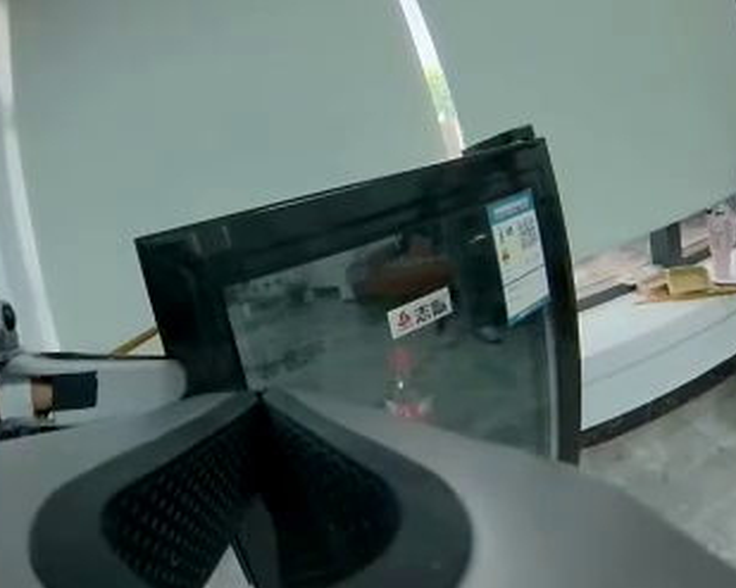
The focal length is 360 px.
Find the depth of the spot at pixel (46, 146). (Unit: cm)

99.0 cm

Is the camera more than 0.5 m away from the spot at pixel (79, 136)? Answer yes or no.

Yes

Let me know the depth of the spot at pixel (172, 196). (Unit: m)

1.089 m

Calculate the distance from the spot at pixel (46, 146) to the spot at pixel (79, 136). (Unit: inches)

7.5 in

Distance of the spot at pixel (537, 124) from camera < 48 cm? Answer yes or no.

No

